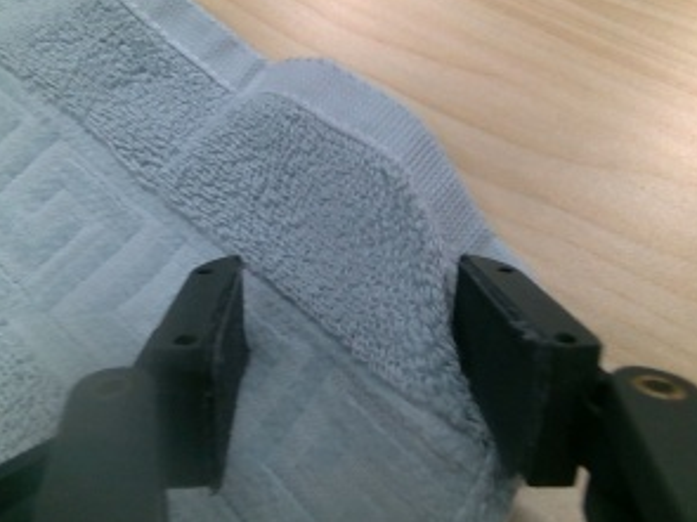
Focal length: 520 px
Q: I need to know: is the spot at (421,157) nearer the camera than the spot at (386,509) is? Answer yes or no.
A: no
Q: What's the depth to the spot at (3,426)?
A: Estimated at 8.5 cm.
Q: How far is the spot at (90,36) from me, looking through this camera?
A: Looks like 14.9 cm.
